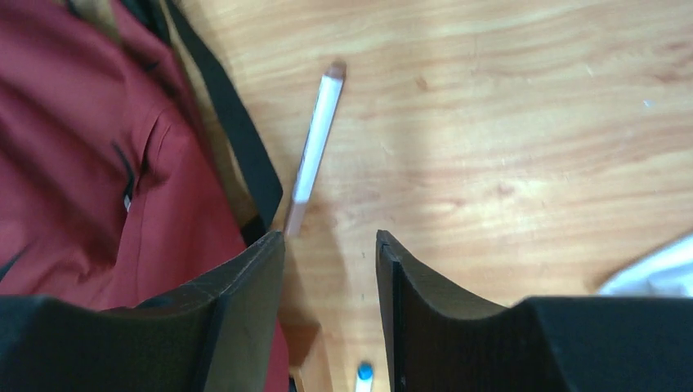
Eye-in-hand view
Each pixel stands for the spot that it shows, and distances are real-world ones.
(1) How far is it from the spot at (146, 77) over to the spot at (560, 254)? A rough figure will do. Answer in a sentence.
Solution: The real-world distance between the spot at (146, 77) and the spot at (560, 254) is approximately 29 centimeters.
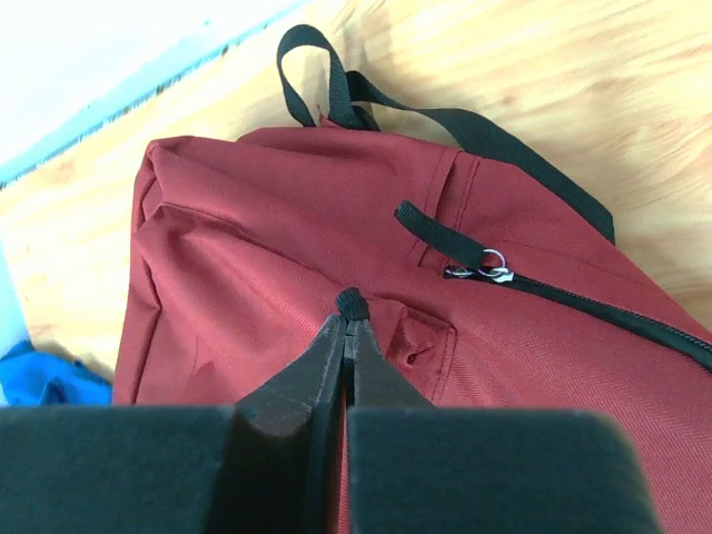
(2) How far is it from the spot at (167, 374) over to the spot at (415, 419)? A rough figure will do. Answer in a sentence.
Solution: The real-world distance between the spot at (167, 374) and the spot at (415, 419) is approximately 31 centimeters.
